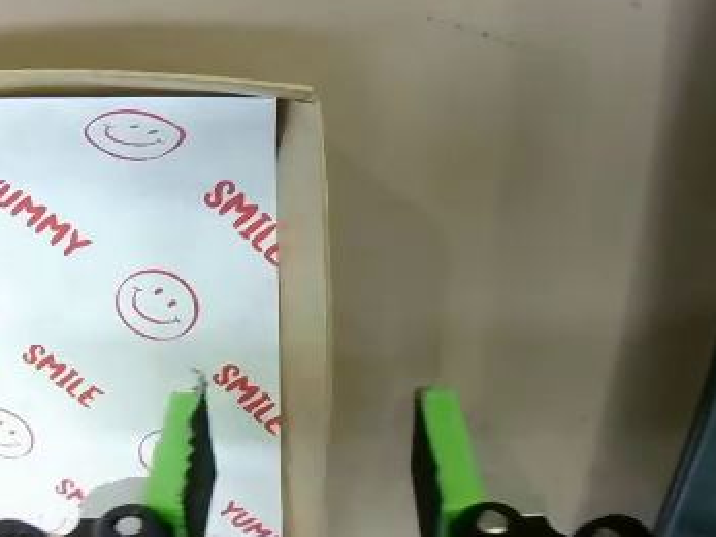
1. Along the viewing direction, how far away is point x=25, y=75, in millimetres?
113 mm
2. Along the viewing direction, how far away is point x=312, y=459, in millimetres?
166 mm
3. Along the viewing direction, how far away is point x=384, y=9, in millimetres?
128 mm
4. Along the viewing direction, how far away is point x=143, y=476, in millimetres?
178 mm
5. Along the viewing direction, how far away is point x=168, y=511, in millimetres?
105 mm
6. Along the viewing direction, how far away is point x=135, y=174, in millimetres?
135 mm
